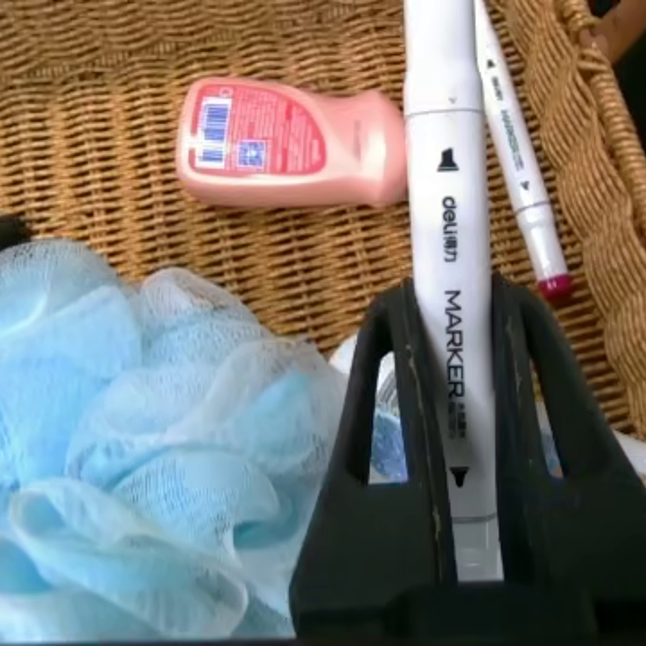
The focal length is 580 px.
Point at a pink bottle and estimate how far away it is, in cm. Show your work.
Pixel: (280, 146)
Edge pixels: (291, 88), (291, 205)
Size in pixels = 205 - 88 = 117 px
True size ≈ 4.8 cm
Distance from the camera = focal length · true size / size in pixels = 580 · 4.8 / 117 = 23.8 cm
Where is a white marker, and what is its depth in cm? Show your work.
Pixel: (444, 81)
Edge pixels: (417, 291), (491, 287)
Size in pixels = √((491 - 417)² + (291 - 287)²) = 74 px
True size ≈ 1.5 cm
Distance from the camera = focal length · true size / size in pixels = 580 · 1.5 / 74 = 11.8 cm
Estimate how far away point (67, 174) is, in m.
0.266
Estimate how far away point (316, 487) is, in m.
0.156
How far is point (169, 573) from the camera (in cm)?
13.1
